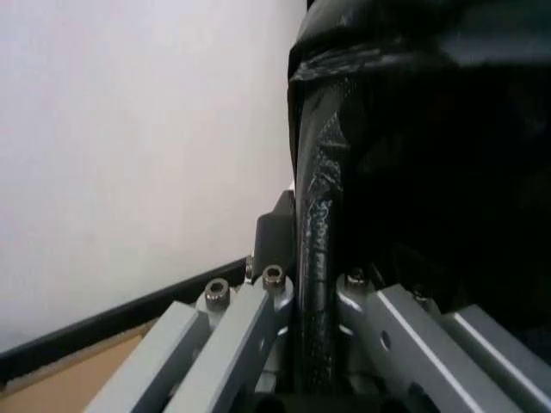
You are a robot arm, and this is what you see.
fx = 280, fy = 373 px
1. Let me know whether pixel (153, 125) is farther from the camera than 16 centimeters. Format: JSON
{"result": true}
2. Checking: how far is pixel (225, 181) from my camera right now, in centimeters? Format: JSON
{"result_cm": 45.5}
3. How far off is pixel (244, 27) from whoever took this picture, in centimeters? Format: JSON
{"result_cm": 35.3}
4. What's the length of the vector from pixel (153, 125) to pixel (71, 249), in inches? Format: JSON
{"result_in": 8.1}
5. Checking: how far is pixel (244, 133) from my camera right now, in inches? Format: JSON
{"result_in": 16.7}
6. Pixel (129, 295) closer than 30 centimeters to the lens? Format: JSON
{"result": false}
